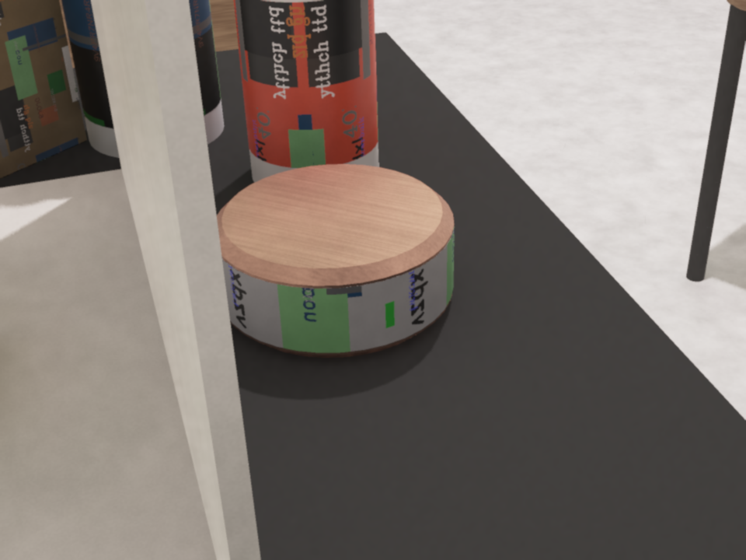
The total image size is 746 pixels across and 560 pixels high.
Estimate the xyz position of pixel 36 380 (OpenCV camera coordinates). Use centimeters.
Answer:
(-10.8, 3.2, 31.3)

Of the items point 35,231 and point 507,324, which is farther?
point 35,231

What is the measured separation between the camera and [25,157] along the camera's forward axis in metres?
0.461

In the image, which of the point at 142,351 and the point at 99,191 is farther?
the point at 99,191

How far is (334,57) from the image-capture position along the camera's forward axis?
0.397 m

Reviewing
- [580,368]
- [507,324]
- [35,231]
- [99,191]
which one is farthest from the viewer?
[99,191]

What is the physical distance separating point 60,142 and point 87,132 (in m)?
0.025

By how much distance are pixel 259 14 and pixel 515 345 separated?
0.168m

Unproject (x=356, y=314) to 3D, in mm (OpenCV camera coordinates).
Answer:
(-5, 11, 315)

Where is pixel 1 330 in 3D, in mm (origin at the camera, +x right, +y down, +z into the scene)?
(-128, 18, 338)

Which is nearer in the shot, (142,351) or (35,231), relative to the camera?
(142,351)

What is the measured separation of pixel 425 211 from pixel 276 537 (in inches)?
5.08

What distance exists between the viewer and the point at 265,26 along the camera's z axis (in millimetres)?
390

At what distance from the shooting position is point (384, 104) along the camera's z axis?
0.518 meters

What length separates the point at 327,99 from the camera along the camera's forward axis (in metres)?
0.404

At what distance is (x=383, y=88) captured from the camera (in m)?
0.539

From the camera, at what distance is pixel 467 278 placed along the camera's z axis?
0.369 meters

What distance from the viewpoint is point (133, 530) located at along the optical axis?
0.842 ft

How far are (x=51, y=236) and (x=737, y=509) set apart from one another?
27.3 cm

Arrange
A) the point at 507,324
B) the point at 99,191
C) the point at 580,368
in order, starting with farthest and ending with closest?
the point at 99,191 > the point at 507,324 > the point at 580,368

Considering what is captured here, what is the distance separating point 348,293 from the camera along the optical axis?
1.019 feet

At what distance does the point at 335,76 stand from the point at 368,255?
11.4 centimetres

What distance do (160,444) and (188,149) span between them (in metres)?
0.160
